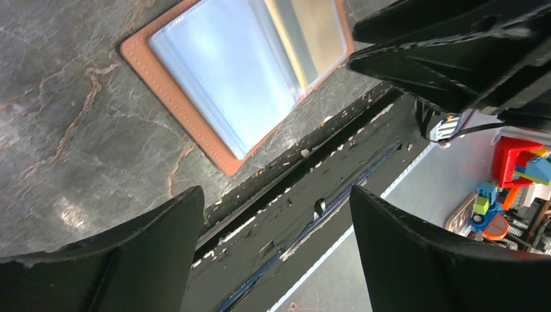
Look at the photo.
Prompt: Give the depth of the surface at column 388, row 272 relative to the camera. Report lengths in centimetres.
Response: 9.6 cm

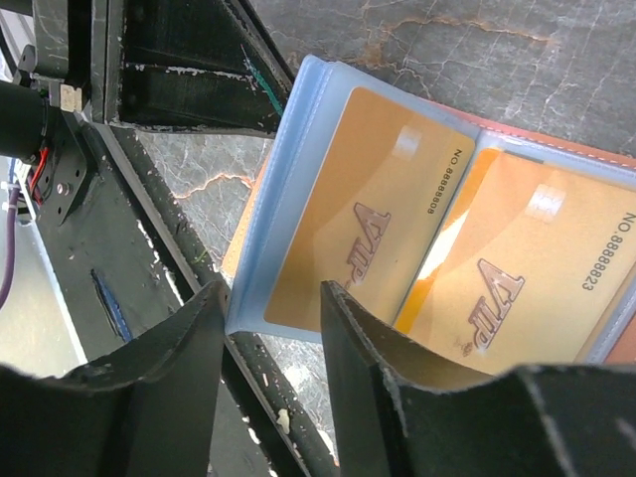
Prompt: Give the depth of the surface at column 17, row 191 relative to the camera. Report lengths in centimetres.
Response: 39.9 cm

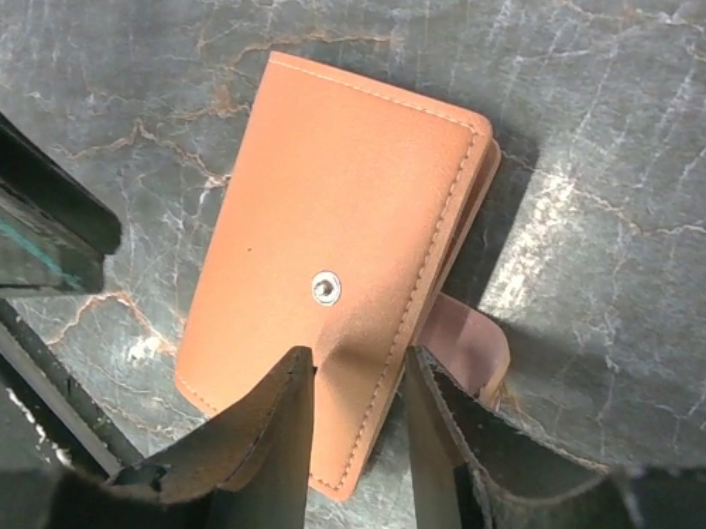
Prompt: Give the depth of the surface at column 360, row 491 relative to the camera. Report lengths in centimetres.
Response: 17.4 cm

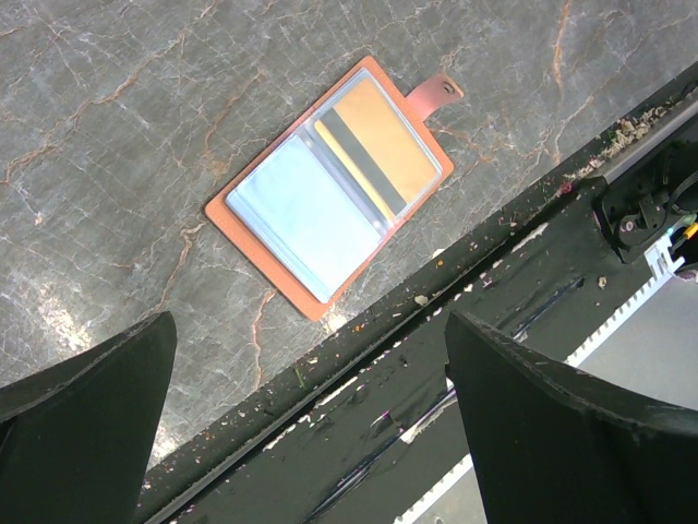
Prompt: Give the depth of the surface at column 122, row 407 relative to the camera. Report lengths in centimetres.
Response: 10.3 cm

